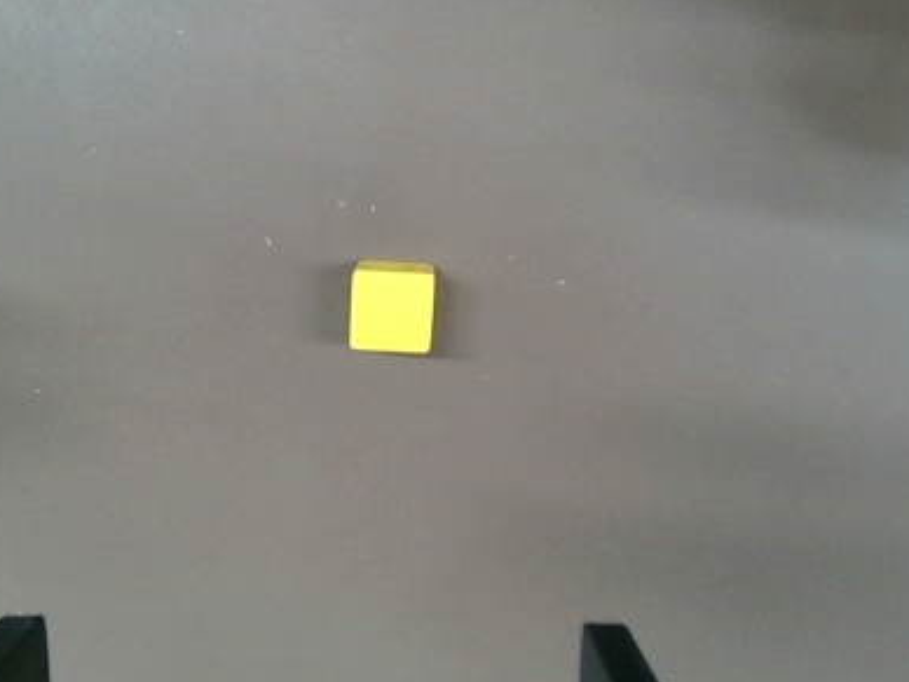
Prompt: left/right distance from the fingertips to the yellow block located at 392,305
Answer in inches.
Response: right by 0.8 in

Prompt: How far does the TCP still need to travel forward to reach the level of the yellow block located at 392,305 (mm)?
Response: 390 mm

